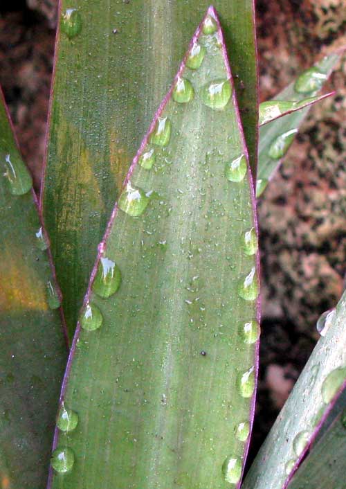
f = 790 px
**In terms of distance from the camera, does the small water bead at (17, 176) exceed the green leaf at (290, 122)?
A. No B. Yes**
A

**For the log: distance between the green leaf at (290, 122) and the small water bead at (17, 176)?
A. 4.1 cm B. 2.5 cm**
A

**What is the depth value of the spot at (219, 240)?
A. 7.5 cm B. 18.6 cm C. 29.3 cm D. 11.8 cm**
A

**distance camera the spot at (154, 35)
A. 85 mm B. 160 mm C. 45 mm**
A

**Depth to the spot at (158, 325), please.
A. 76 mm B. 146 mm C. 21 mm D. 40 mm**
A

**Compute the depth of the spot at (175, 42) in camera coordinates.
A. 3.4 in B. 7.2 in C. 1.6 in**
A

